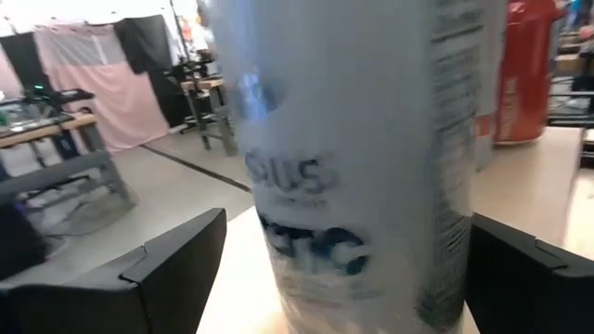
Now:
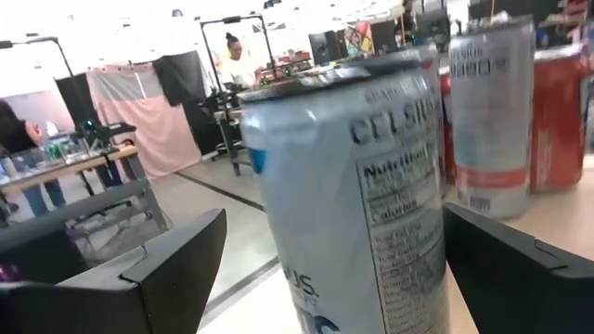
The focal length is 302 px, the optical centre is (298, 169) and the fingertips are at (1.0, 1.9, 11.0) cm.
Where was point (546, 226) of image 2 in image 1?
[506, 180]
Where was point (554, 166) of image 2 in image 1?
[516, 122]
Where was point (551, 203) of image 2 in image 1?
[512, 159]
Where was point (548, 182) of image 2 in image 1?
[509, 138]
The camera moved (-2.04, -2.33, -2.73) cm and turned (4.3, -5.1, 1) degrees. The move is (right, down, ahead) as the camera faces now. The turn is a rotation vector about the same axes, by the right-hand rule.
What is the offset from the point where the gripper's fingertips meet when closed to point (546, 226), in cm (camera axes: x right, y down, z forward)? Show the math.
Same point in image 1: (506, 180)
Lens distortion: small
With the camera's turn undone = (506, 180) rotated by (-4.3, 5.1, -1) degrees = (550, 200)
Disparity in y = 200 - 226 = -26 px
Pixels from centre = 200 - 169 = 31 px
Depth = (focal length * move down - pixels from centre * move ahead) / disparity = (302 * (-2.33) - 31 * (-2.73)) / (-26) = (-703.66 - (-84.63)) / (-26) = -619.03 / (-26) = 23.8 cm
Right of the camera ≈ 19.8 cm
Down from the camera ≈ 4.6 cm
From the fingertips = (right, down, depth) - fingertips = (19.8, 4.6, 23.8) - (1.0, 1.9, 11.0) = (18.8, 2.7, 12.8) cm
Would closing now pinch that exact spot? no
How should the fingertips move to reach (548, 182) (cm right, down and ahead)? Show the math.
Same point in image 1: (509, 138)
Lens distortion: small
With the camera's turn undone = (509, 138) rotated by (-4.3, 5.1, -1) degrees = (550, 155)
Disparity in y = 155 - 182 = -27 px
Pixels from centre = 155 - 169 = -14 px
Depth = (focal length * move down - pixels from centre * move ahead) / disparity = (302 * (-2.33) - (-14) * (-2.73)) / (-27) = (-703.66 - 38.22) / (-27) = -741.88 / (-27) = 27.5 cm
Right of the camera ≈ 23.0 cm
Down from the camera ≈ 1.2 cm
From the fingertips = (right, down, depth) - fingertips = (23.0, 1.2, 27.5) - (1.0, 1.9, 11.0) = (22.0, -0.7, 16.5) cm
Would closing now pinch that exact spot? no
